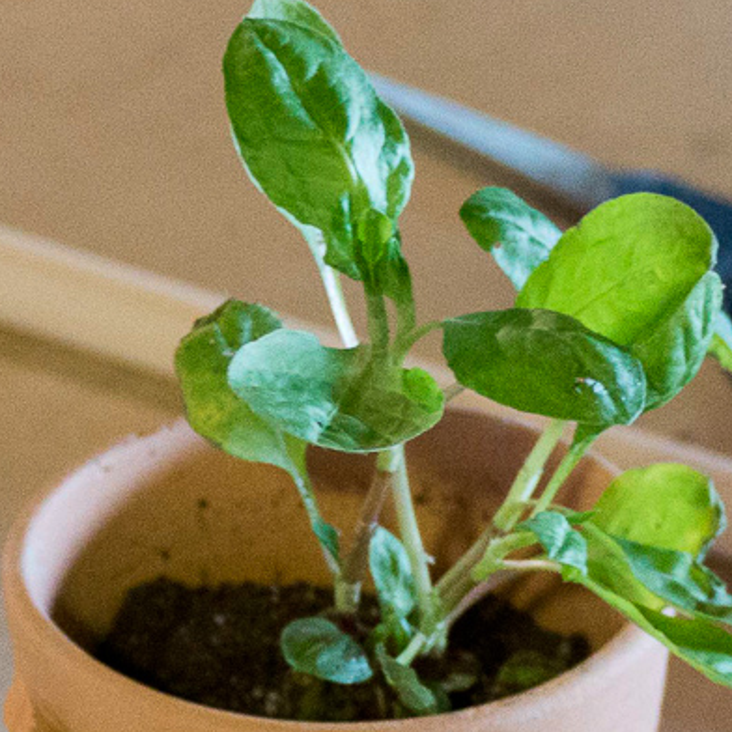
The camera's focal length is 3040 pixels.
Could you tell me how long the green leaf near (312, 127) is in the real world in meters? Answer in a sentence.

It measures roughly 0.044m.

What depth does the camera see the clay pot rim near (294, 727) at in meters? Tell me briefly.

Looks like 0.461m.

